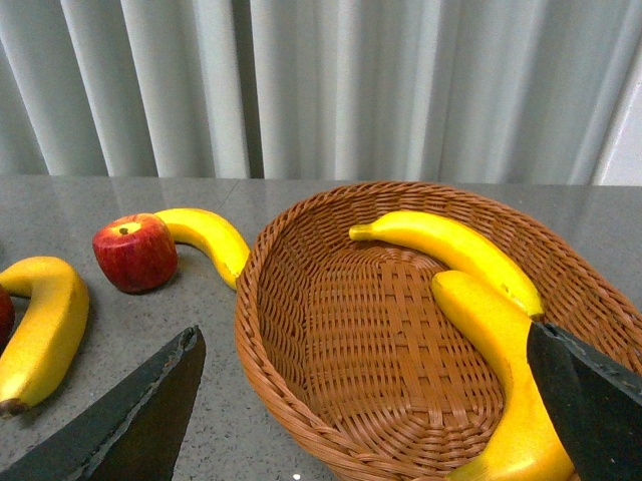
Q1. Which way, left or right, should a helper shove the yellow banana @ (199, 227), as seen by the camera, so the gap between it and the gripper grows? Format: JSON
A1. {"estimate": "left"}

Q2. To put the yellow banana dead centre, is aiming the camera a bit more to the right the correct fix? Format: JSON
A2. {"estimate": "no"}

